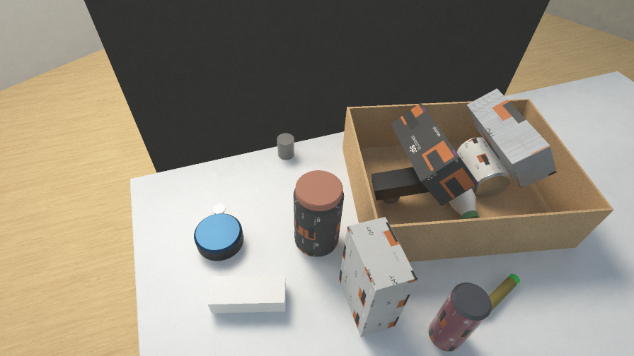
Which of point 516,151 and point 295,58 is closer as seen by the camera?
point 516,151

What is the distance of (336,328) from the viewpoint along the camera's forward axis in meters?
0.619

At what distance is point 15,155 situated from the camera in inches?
82.84

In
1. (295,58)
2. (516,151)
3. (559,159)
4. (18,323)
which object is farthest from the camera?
(18,323)

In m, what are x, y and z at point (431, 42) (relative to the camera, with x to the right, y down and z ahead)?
(0.372, -0.443, 1.261)

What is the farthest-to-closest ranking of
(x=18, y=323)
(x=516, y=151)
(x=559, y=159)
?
(x=18, y=323) → (x=559, y=159) → (x=516, y=151)

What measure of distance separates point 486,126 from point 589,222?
0.782 ft

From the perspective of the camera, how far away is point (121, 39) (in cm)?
93.0

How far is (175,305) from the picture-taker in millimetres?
636

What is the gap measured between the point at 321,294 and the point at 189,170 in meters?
0.395

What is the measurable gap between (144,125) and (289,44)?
0.479 metres

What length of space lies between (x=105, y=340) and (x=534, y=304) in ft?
4.903

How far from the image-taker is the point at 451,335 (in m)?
0.554

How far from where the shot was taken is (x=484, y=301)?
515 mm

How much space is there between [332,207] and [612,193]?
0.645 metres

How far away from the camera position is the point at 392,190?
2.383 ft

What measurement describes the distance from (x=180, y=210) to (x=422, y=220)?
476 mm

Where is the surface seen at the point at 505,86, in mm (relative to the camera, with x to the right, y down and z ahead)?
(759, -369, 1559)

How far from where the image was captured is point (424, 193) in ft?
2.640

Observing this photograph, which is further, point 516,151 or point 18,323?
point 18,323

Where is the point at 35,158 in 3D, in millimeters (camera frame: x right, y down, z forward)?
(-1522, -105, 2091)

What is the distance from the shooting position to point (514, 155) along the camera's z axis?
0.668 meters
